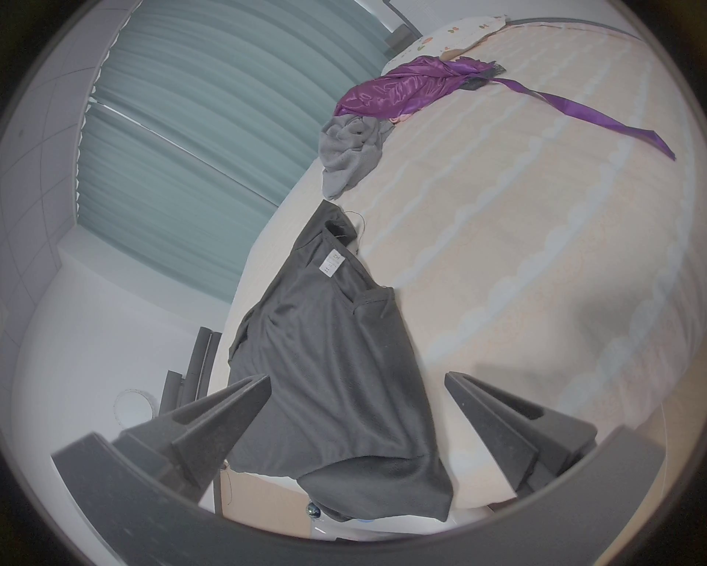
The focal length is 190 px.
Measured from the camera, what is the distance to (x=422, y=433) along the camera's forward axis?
103mm

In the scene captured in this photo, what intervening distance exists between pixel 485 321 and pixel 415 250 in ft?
0.32

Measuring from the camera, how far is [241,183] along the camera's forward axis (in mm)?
1397

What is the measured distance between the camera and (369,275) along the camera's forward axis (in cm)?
22.6

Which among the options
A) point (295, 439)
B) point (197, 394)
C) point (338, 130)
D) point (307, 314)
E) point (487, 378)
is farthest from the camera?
point (197, 394)

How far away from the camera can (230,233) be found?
68.07 inches

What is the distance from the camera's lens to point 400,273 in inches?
7.55

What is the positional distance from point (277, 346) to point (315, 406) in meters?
0.16

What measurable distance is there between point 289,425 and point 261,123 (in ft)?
5.75

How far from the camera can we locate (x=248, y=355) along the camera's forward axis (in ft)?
1.36

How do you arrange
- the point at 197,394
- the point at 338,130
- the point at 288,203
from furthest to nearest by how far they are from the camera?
the point at 197,394 → the point at 288,203 → the point at 338,130

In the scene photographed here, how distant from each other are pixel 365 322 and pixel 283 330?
0.21m

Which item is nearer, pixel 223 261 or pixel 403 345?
pixel 403 345

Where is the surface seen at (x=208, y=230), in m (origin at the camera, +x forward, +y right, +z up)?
(1.645, -1.504, 0.546)

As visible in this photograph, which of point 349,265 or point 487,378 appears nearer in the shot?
point 487,378

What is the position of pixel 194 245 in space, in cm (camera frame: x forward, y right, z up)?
(172.5, -176.3, 41.9)

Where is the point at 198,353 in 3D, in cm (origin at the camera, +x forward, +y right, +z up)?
(174.1, -177.5, -80.3)

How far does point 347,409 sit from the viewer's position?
0.15 meters

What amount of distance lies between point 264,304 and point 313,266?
0.737ft

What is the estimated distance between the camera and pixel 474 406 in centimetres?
6.3

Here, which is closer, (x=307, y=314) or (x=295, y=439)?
(x=295, y=439)

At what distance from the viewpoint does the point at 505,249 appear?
11.8 cm

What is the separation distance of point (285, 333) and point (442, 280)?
0.857 feet
